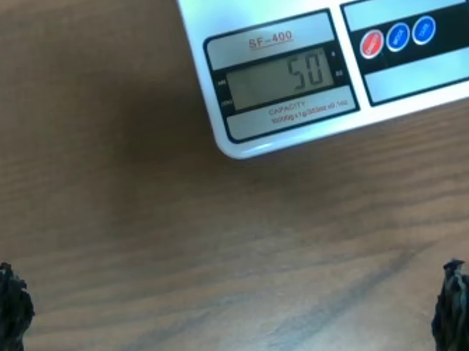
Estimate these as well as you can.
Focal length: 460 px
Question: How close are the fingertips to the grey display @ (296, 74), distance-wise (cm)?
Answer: About 15.1 centimeters from the grey display @ (296, 74).

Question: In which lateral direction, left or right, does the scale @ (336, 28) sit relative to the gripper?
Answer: Right, as far as I can tell.

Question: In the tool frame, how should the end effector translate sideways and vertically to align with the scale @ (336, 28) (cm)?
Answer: The gripper should go 5.2 centimeters right and 2.2 centimeters up.

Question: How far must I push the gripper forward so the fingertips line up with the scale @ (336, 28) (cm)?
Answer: About 16.2 centimeters, forward only.

